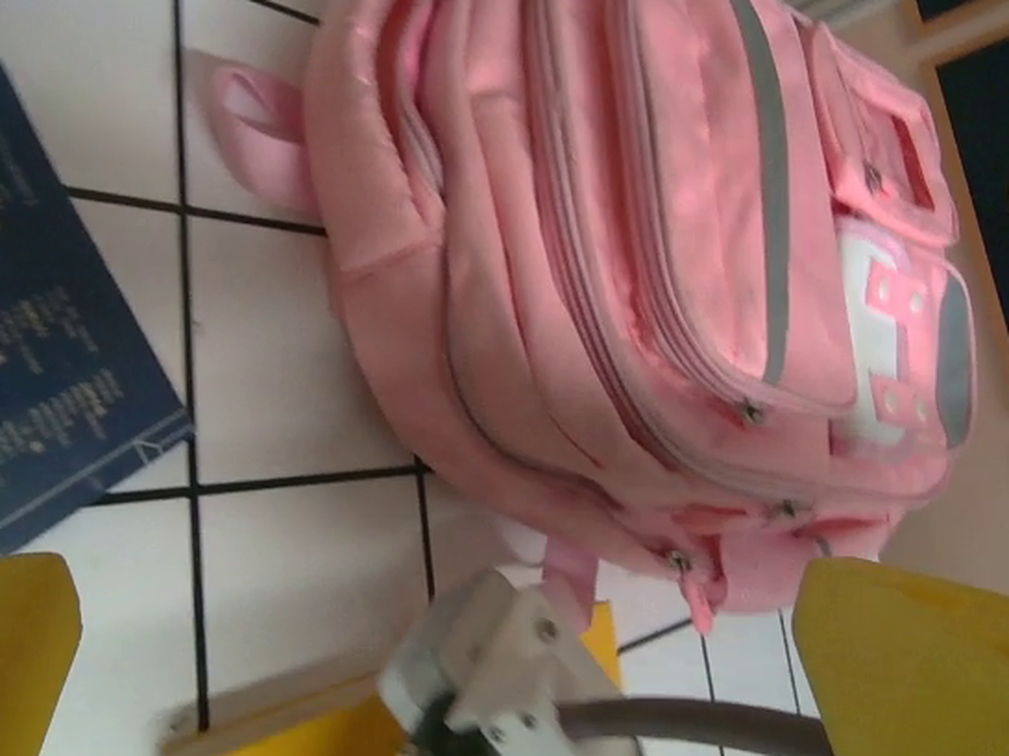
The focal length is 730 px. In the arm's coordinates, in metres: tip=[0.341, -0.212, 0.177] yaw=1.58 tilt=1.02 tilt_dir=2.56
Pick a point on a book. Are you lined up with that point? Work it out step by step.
Book: at (4, 387)
Going straight down, the gripper lands at: (51, 580)
Gap right in the image ≈ -0.025 m
Gap up in the image ≈ 0.051 m
Image right, in the arm's axes = (cos(yaw), sin(yaw)) = (cos(1.58), sin(1.58)) = (-0.009, 1.000)
Image up, in the arm's axes = (-sin(yaw), cos(yaw)) = (-1.000, -0.009)
Move = gap right · image right + gap up · image up = -0.025 · (-0.009, 1.000) + 0.051 · (-1.000, -0.009) = (-0.051, -0.025) m
New position = tip + move = (0.341, -0.212) + (-0.051, -0.025) = (0.290, -0.237) m
Distance to move = √((-0.051)² + (-0.025)²) = 0.057 m
Lined up (within 0.02 m)? 0.057 ≥ 0.02, so no
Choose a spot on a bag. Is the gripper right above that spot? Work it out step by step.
Bag: at (640, 220)
Going straight down, the gripper lands at: (51, 580)
Gap right in the image ≈ 0.152 m
Gap up in the image ≈ 0.125 m
Image right, in the arm's axes = (cos(yaw), sin(yaw)) = (cos(1.58), sin(1.58)) = (-0.009, 1.000)
Image up, in the arm's axes = (-sin(yaw), cos(yaw)) = (-1.000, -0.009)
Move = gap right · image right + gap up · image up = 0.152 · (-0.009, 1.000) + 0.125 · (-1.000, -0.009) = (-0.126, 0.151) m
New position = tip + move = (0.341, -0.212) + (-0.126, 0.151) = (0.215, -0.061) m
Distance to move = √((-0.126)² + 0.151²) = 0.197 m
Lined up (within 0.02 m)? 0.197 ≥ 0.02, so no
